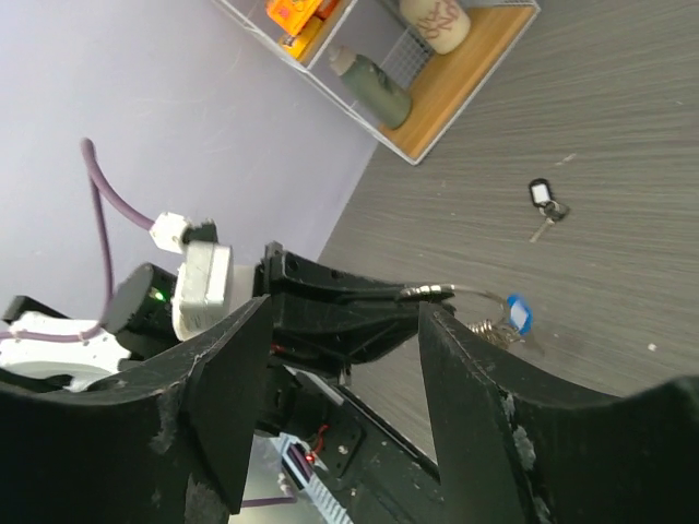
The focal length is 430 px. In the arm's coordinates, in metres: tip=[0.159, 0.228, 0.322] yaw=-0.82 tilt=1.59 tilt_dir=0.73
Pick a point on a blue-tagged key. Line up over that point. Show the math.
Blue-tagged key: pixel (518, 313)
Where the gripper would land: (667, 477)
Gap right in the image ~ -0.058 m
Gap up in the image ~ 0.155 m
Image right, in the arm's axes = (cos(yaw), sin(yaw)) = (cos(-0.82), sin(-0.82)) = (0.682, -0.731)
Image up, in the arm's axes = (-sin(yaw), cos(yaw)) = (0.731, 0.682)
Move = gap right * image right + gap up * image up = -0.058 * (0.682, -0.731) + 0.155 * (0.731, 0.682) = (0.074, 0.148) m
New position = tip + move = (0.159, 0.228) + (0.074, 0.148) = (0.233, 0.376) m
Distance to move = sqrt(0.074**2 + 0.148**2) = 0.165 m
Already lined up (within 0.02 m)? 0.165 >= 0.02, so no
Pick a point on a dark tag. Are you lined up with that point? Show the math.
Dark tag: pixel (541, 197)
Where the gripper would land: (667, 477)
Gap right in the image ~ 0.001 m
Gap up in the image ~ 0.293 m
Image right, in the arm's axes = (cos(yaw), sin(yaw)) = (cos(-0.82), sin(-0.82)) = (0.682, -0.731)
Image up, in the arm's axes = (-sin(yaw), cos(yaw)) = (0.731, 0.682)
Move = gap right * image right + gap up * image up = 0.001 * (0.682, -0.731) + 0.293 * (0.731, 0.682) = (0.215, 0.199) m
New position = tip + move = (0.159, 0.228) + (0.215, 0.199) = (0.374, 0.427) m
Distance to move = sqrt(0.215**2 + 0.199**2) = 0.293 m
Lined up (within 0.02 m)? 0.293 >= 0.02, so no
